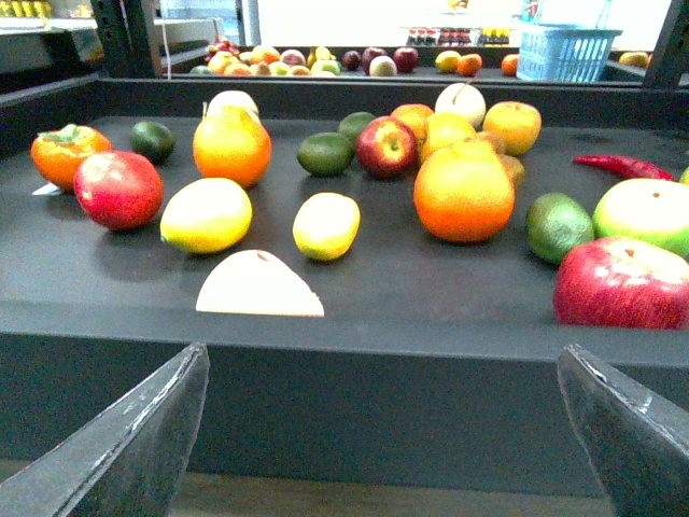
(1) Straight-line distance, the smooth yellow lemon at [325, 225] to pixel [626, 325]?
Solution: 9.3 inches
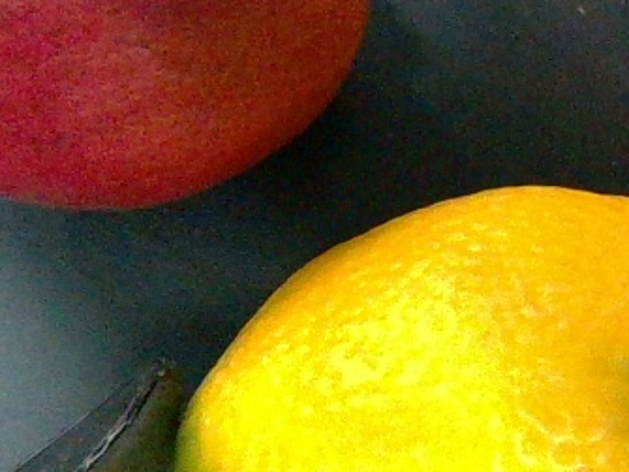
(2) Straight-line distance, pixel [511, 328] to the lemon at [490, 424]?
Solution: 0.4 inches
